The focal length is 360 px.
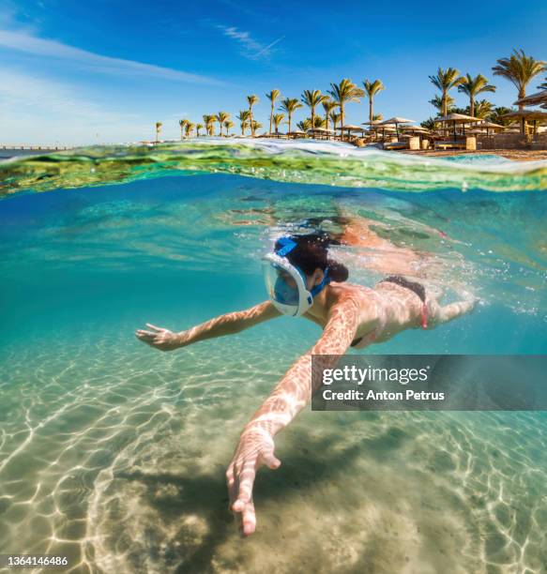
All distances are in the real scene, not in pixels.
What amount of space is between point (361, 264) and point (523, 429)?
355 inches

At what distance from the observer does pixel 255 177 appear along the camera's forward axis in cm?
916

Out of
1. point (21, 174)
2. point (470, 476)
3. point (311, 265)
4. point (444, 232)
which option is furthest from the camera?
point (444, 232)

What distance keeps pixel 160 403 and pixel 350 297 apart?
19.9 ft

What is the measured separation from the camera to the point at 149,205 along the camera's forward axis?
13.3 m

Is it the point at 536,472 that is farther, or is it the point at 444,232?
the point at 444,232

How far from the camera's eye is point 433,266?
15.1 m

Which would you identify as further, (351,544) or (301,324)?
(301,324)

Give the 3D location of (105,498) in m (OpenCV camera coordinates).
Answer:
(-2.35, 2.96, 5.03)

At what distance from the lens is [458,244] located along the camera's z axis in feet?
39.0

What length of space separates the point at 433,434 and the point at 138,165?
912 centimetres

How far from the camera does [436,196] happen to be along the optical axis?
8.72 metres

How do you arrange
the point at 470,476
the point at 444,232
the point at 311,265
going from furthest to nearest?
1. the point at 444,232
2. the point at 470,476
3. the point at 311,265

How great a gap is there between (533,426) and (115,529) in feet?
34.6

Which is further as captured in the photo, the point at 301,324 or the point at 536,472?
the point at 301,324

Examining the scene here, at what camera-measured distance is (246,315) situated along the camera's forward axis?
5.06 meters

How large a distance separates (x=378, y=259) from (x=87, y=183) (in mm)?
10955

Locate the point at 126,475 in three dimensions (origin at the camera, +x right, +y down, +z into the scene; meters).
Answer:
(-2.26, 2.88, 5.51)

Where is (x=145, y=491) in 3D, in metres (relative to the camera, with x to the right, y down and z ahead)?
(-1.82, 2.93, 5.13)

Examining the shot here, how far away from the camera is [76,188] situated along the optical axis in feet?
35.9

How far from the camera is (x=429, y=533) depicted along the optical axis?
15.6 ft

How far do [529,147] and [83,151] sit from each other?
76.1 ft

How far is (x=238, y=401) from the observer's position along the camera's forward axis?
831 cm
